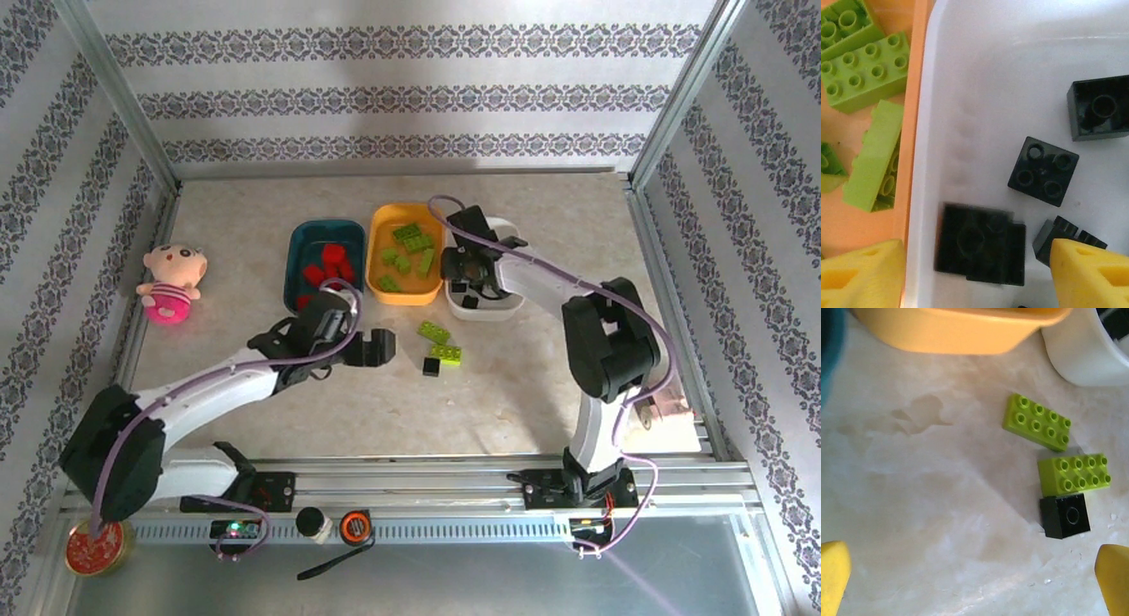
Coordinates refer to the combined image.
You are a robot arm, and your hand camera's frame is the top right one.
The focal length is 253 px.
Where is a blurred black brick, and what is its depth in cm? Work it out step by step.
Position in the image: (980, 244)
Edges: (977, 281), (986, 209)
Size in the image = √((986 − 977)² + (281 − 209)²) = 73 px
Physical size ≈ 4.0 cm
Depth = focal length × physical size / size in the image = 253 × 4.0 / 73 = 13.9 cm
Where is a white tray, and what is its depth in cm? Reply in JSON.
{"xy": [983, 77], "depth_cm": 17.1}
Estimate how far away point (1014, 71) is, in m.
0.17
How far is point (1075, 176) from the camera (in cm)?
15.7
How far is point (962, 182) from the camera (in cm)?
15.9
